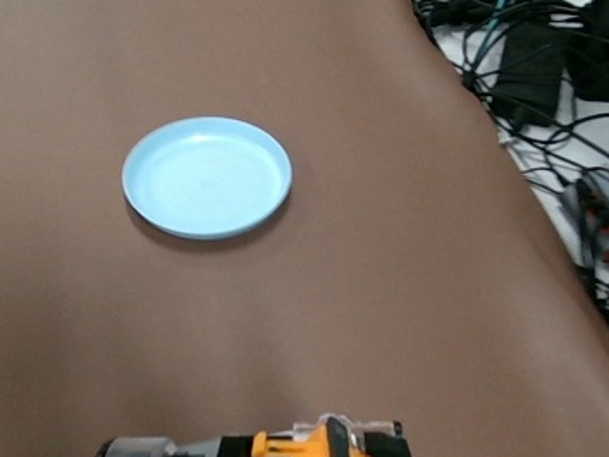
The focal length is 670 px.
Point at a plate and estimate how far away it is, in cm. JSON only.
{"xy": [210, 177], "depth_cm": 75.8}
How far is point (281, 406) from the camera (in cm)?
59.2
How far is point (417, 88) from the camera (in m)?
0.89
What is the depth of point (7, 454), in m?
0.55
